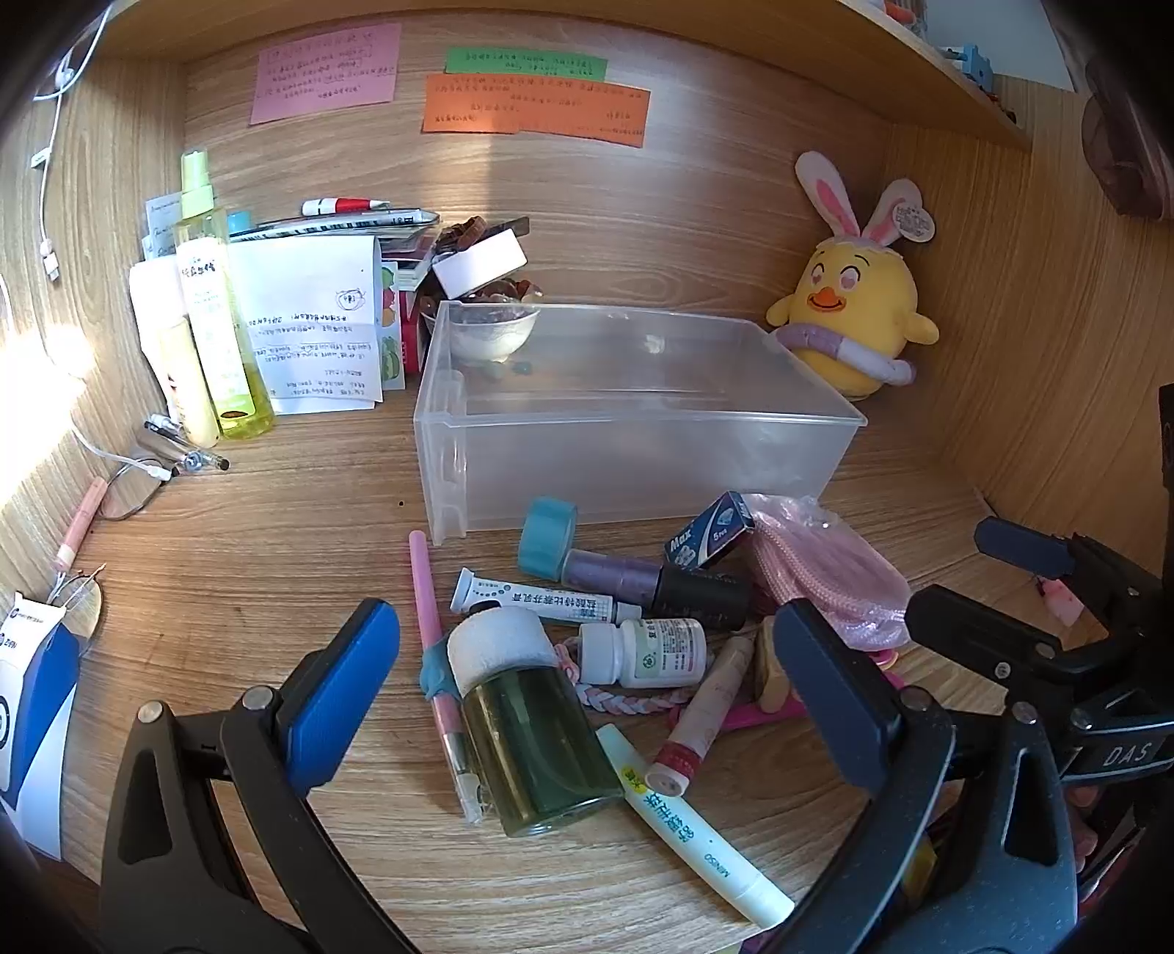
Depth to the pale green tube, please.
115 millimetres or so.

Would you mind estimating how wide the blue tape roll near <548, 531> is?
23 millimetres wide.

Give an estimate of the overall length of the blue tape roll near <548, 531>.
About 36 millimetres.

Which would the camera see as farther away: the green bottle near <238, 395> or the blue tape roll near <548, 531>?
Probably the green bottle.

